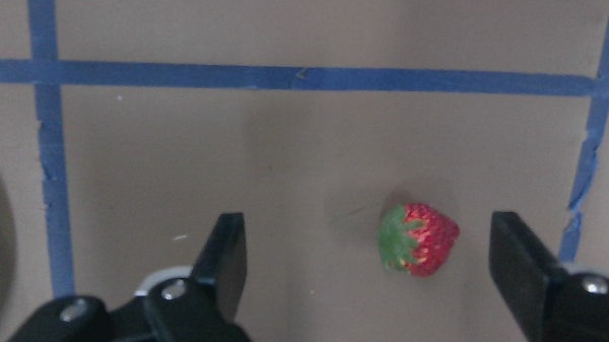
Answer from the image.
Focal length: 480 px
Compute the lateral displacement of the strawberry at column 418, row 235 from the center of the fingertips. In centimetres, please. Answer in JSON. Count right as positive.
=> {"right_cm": 2.3}
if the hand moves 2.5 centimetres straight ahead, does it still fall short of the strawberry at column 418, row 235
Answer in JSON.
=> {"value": true}
